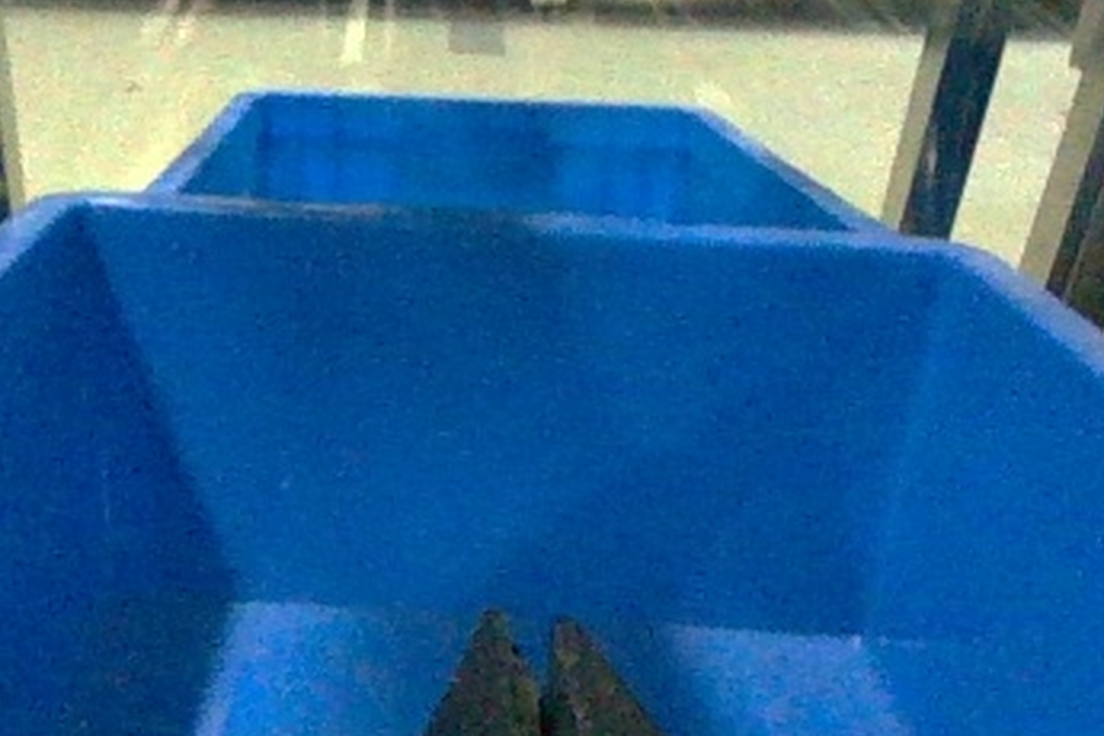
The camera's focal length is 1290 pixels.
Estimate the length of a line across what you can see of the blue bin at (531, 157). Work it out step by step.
Real size ≈ 34.5 cm
Endpoints: (199, 139), (803, 172)
Size in pixels = √((803 - 199)² + (172 - 139)²) = 605 px
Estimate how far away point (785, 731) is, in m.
0.478
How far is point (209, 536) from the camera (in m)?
0.528
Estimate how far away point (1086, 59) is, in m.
0.918
